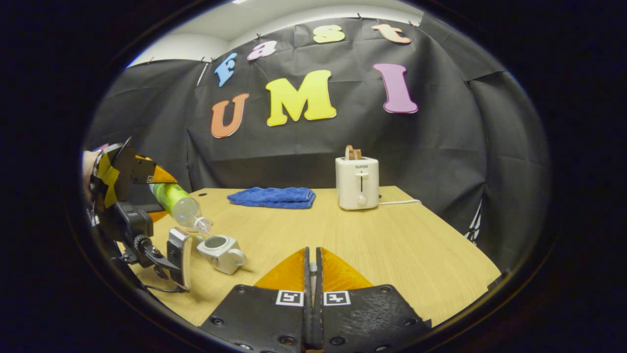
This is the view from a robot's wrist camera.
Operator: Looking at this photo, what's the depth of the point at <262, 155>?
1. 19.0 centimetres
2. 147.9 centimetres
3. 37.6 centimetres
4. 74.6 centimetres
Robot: 4
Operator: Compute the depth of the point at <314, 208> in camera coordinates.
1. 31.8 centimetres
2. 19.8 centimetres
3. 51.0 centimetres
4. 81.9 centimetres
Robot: 3
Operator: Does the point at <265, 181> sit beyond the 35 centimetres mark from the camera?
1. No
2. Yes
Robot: 2
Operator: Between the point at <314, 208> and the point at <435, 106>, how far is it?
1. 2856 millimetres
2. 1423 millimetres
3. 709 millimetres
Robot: 3
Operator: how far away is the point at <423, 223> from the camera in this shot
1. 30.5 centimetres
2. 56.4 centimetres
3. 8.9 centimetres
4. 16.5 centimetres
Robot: 1
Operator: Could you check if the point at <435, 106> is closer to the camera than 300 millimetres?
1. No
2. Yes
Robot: 1
